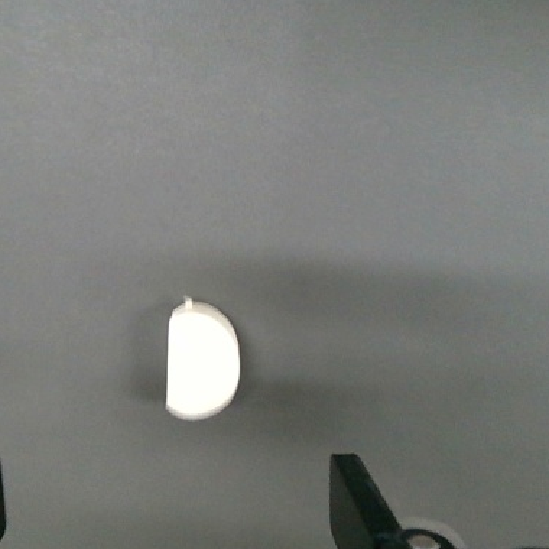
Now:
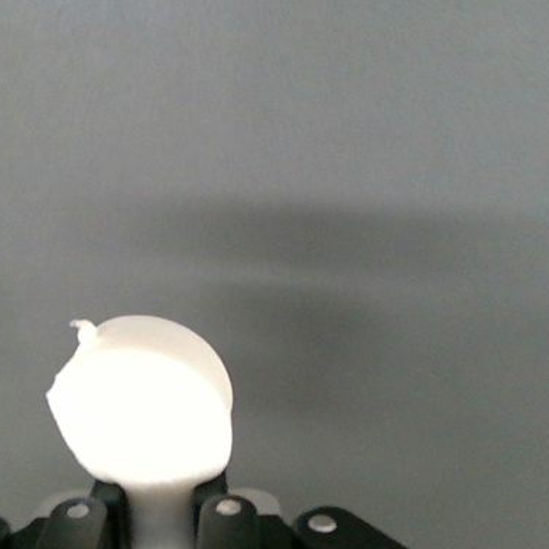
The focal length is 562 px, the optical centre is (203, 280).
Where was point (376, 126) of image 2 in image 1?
[391, 263]
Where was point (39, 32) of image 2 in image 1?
[115, 184]
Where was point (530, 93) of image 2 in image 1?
[521, 239]
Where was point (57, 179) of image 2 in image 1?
[121, 300]
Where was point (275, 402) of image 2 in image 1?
[301, 496]
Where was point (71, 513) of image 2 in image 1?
on the gripper
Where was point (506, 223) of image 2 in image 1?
[504, 345]
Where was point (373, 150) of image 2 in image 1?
[389, 283]
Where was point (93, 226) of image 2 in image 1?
[149, 339]
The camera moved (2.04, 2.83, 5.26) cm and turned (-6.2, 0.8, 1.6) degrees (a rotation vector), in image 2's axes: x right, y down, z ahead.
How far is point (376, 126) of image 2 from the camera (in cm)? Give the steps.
Same point in image 1: (391, 263)
Lens distortion: small
Without the rotation = (391, 263) rotated by (6.2, -0.8, -1.6) degrees = (383, 197)
Parallax in y = 197 - 126 = 71 px
Pixels from centre = 197 - 280 = -83 px
Depth = (focal length · move down - pixels from centre · move ahead) / parallax = (562 · 2.83 - (-83) · 5.26) / 71 = (1590.46 - (-436.58)) / 71 = 2027.04 / 71 = 28.5 cm
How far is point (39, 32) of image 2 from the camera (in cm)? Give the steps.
Same point in image 1: (115, 184)
Lens distortion: small
Without the rotation = (115, 184) rotated by (6.2, -0.8, -1.6) degrees = (101, 122)
Parallax in y = 122 - 32 = 90 px
Pixels from centre = 122 - 280 = -158 px
Depth = (focal length · move down - pixels from centre · move ahead) / parallax = (562 · 2.83 - (-158) · 5.26) / 90 = (1590.46 - (-831.08)) / 90 = 2421.54 / 90 = 26.9 cm
